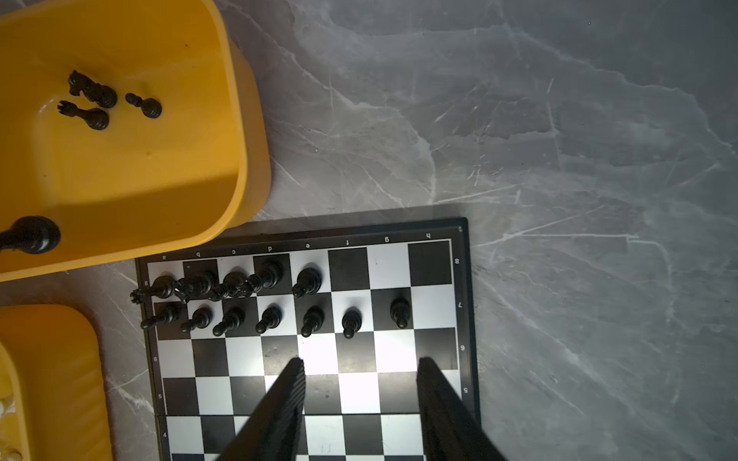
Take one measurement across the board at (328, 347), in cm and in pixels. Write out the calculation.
Real size ~ 27.8 cm
Edges: (149, 364), (474, 335)
Apparent size = sqrt((474 - 149)**2 + (364 - 335)**2) = 326 px
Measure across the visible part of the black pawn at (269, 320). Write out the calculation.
Real size ~ 2.3 cm
Edges: (262, 333), (277, 307)
Apparent size = sqrt((277 - 262)**2 + (333 - 307)**2) = 30 px
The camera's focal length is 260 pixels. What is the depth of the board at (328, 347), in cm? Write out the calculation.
Depth = focal length * real size / apparent size = 260 * 27.8 / 326 = 22.2 cm
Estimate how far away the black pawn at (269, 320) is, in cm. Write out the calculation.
Depth = focal length * real size / apparent size = 260 * 2.3 / 30 = 19.9 cm
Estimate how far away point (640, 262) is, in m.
0.201
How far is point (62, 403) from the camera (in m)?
0.212
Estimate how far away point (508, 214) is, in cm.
20.9
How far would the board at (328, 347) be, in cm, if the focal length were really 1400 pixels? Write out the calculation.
Depth = focal length * real size / apparent size = 1400 * 27.8 / 326 = 119.4 cm
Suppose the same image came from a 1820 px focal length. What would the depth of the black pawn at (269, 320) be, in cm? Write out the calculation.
Depth = focal length * real size / apparent size = 1820 * 2.3 / 30 = 139.5 cm
